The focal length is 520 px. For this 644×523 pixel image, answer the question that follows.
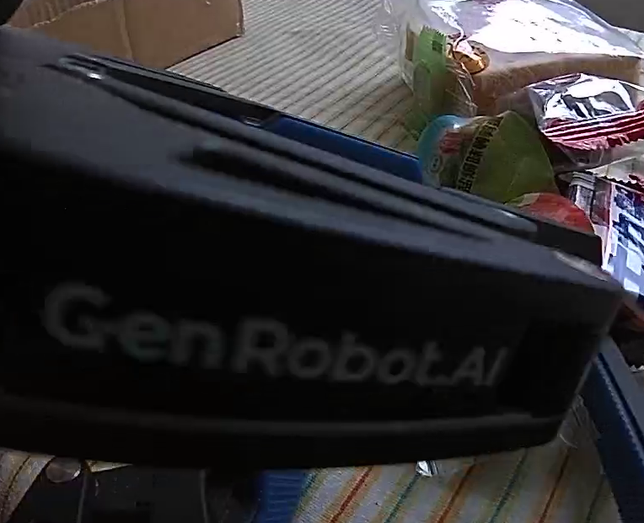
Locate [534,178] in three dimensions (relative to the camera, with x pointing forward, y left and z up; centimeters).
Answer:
(14.9, -6.5, 2.5)

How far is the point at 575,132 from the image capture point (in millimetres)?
128

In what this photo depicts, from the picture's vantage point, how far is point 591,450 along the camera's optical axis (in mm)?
98

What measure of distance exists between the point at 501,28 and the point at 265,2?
27.3 centimetres

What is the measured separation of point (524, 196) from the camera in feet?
0.452

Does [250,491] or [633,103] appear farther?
[633,103]

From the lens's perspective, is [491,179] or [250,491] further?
[491,179]

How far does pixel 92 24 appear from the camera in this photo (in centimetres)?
25.2

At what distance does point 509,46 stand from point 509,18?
29mm

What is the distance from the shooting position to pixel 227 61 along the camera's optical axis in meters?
0.309

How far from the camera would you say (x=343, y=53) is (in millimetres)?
289

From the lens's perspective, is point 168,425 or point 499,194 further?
point 499,194

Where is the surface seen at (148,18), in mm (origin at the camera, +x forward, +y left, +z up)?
(280, 113, 140)

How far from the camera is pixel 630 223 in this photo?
118 mm

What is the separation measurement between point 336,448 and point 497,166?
0.133 metres

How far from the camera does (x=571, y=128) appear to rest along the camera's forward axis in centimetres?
12.9

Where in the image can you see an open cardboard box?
[154,8]
